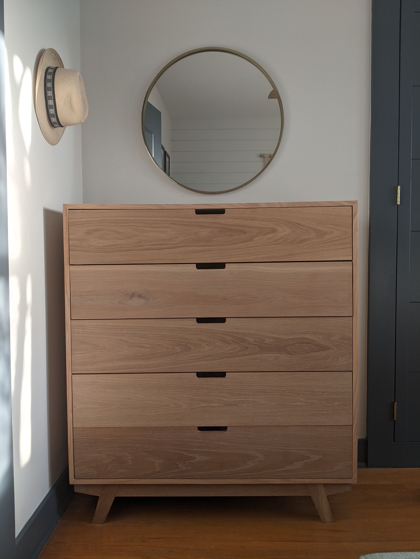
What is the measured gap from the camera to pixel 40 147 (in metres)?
1.45

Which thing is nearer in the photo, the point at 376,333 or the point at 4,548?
the point at 4,548

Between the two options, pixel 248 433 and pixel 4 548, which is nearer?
pixel 4 548

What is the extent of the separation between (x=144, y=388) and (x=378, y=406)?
1.14 meters

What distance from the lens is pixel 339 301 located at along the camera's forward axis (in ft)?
4.88

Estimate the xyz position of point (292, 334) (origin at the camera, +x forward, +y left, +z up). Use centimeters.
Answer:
(149, -30, -20)

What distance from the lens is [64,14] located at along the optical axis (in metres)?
1.69

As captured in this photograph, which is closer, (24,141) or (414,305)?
(24,141)

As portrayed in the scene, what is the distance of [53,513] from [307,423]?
100cm

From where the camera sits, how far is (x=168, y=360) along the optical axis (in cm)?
149

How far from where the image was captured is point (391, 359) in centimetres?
192

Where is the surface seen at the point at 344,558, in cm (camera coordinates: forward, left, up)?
(133, -44, -91)

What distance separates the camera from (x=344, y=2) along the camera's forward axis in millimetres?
1871

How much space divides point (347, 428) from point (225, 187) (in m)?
1.15

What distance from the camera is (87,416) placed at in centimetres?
149

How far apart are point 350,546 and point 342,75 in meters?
1.93

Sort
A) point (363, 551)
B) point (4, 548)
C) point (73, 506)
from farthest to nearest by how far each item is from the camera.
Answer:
point (73, 506), point (363, 551), point (4, 548)

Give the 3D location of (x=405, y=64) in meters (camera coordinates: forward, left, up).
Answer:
(1.85, -0.89, 0.98)

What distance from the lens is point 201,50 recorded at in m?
1.87

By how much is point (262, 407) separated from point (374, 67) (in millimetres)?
1584

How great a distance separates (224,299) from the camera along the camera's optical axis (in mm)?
1486

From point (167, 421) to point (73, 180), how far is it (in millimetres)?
1109

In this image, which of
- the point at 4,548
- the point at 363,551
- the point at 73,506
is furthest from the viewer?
the point at 73,506
